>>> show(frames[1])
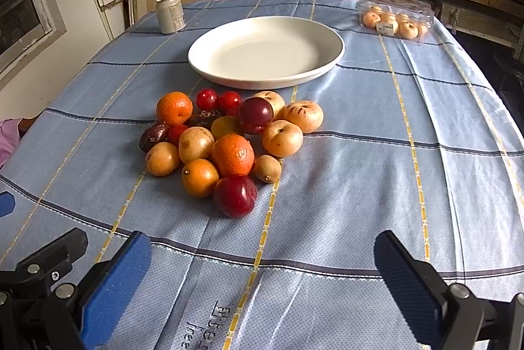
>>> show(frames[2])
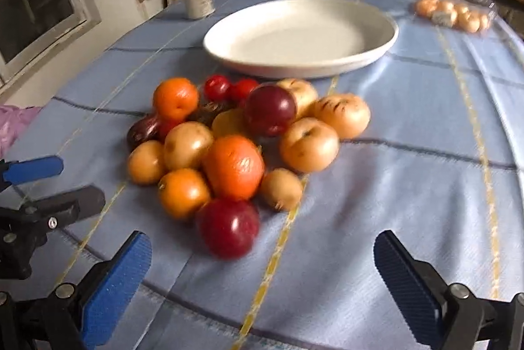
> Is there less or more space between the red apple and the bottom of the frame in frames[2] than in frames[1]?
less
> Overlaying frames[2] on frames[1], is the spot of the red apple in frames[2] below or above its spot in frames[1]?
below
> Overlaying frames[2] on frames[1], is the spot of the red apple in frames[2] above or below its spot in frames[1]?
below
